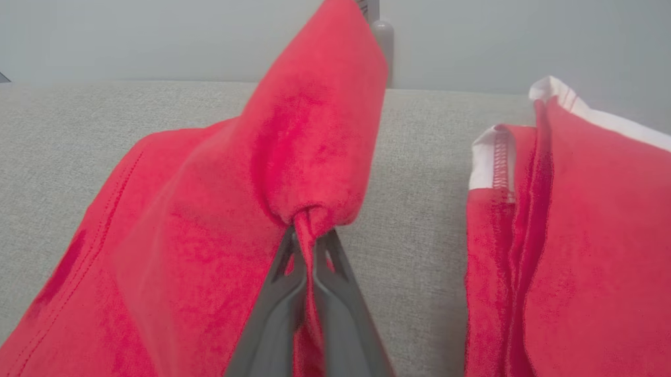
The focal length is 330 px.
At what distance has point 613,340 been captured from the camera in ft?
0.37

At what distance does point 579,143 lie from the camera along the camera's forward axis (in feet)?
0.49

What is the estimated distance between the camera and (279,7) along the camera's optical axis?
0.49 m

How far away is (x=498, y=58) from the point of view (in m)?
0.50

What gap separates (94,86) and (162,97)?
0.360 ft

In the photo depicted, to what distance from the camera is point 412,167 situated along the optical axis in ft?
0.72

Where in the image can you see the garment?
[193,237]

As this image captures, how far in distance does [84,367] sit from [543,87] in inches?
9.94

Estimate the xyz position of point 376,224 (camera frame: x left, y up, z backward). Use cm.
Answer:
(-2.4, -2.2, -19.7)

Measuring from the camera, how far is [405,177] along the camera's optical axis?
0.21 m

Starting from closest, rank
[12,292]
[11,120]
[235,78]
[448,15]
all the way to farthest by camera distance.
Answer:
1. [12,292]
2. [11,120]
3. [448,15]
4. [235,78]

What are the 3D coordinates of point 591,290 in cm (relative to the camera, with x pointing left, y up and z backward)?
(-8.7, -3.5, -11.8)

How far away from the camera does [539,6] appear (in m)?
0.42

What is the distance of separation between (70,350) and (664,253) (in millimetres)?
245

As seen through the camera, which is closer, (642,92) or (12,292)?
(12,292)

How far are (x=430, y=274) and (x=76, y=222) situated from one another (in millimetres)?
245

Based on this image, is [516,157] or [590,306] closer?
[590,306]

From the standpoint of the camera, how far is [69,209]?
0.757ft
